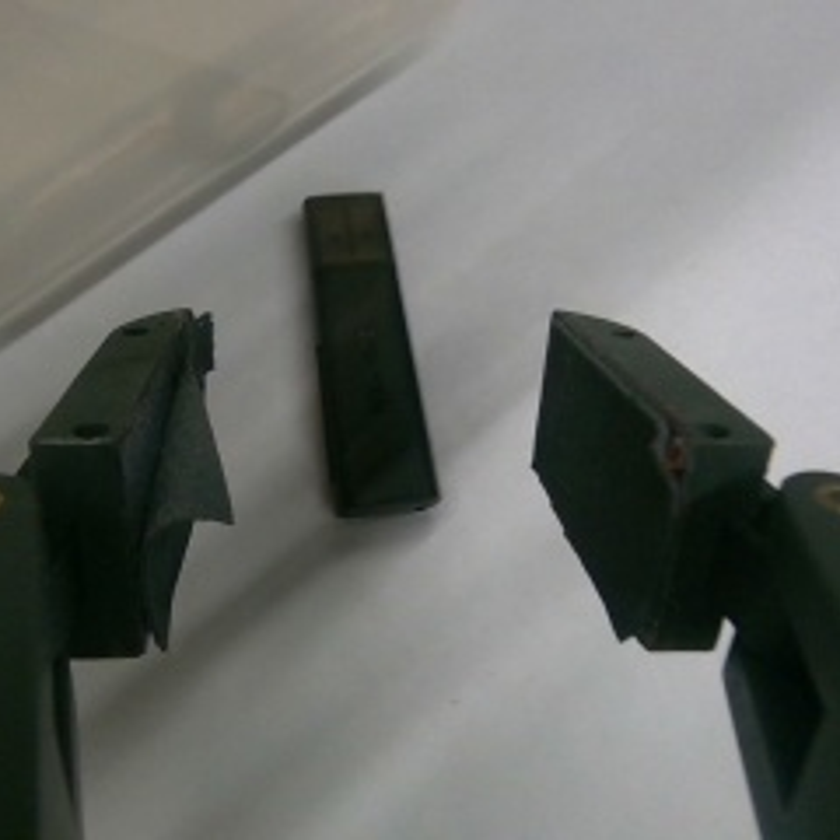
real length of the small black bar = 6.0 centimetres
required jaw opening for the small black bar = 1.8 centimetres
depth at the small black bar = 13.6 centimetres
